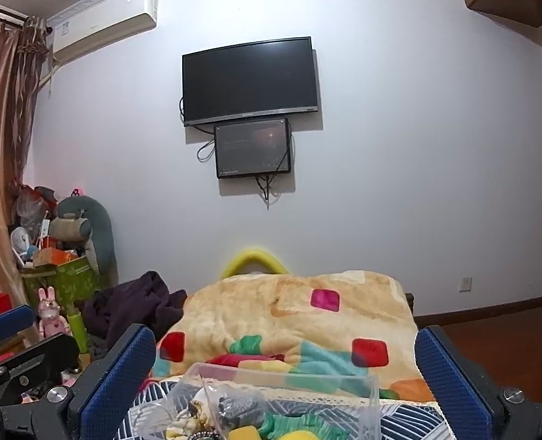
Prompt: How far back from the lens is the beige patchwork blanket seen at [317, 307]? Report lengths in m. Round it.
Response: 0.8 meters

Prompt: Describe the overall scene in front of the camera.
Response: A bedroom is seen with a blanket-covered bed against a plain wall, and a screen mounted high on that wall. A clear plastic container of assorted items sits in the foreground between the gripper's jaws. Clutter including toys and a dark heap of fabric is piled on the left near a curtain.

Prompt: Along the viewing direction, how far away is the surface at [113, 249]? Report lengths in m. Round it.
Response: 1.7 meters

Prompt: In this photo, does the surface at [487, 389] lie less than 0.03 meters from the point the shot was taken from? Answer yes or no.
Response: no

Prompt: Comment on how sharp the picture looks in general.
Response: Mostly clear, slightly soft

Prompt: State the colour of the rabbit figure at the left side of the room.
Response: The rabbit figure is pink.

